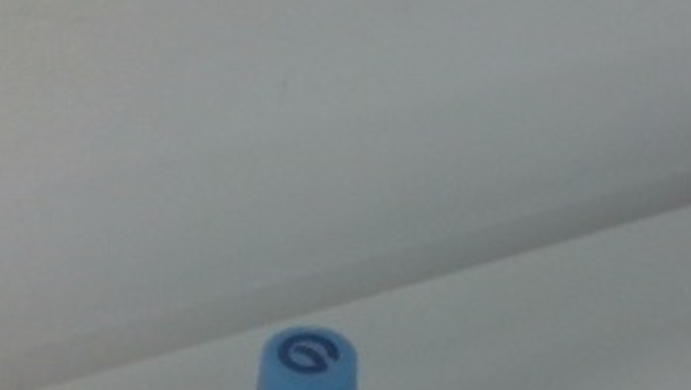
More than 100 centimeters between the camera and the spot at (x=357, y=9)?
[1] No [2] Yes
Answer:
[1] No
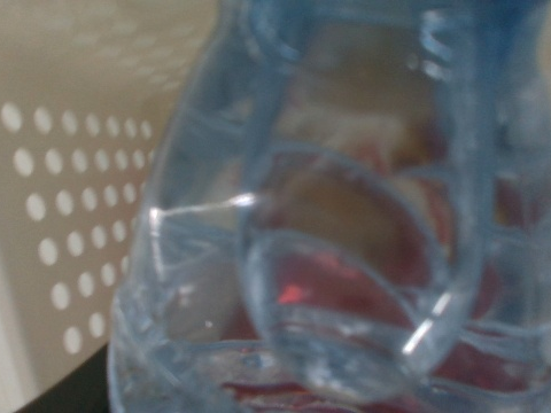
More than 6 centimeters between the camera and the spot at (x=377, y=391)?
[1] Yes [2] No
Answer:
[1] Yes
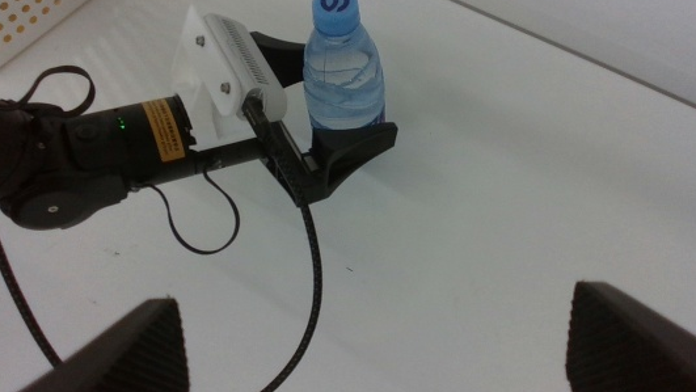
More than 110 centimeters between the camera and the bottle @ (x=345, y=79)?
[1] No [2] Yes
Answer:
[1] No
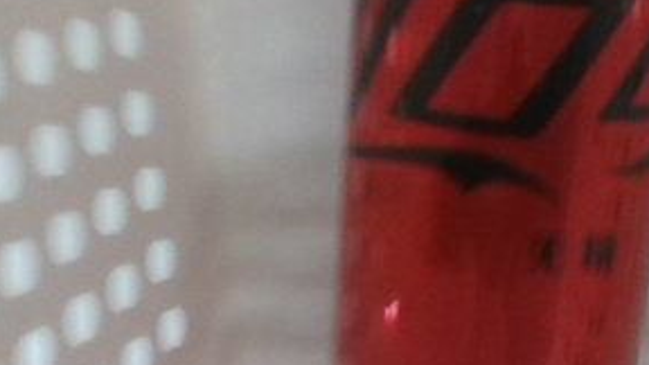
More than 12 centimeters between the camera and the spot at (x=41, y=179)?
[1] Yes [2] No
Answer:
[1] Yes
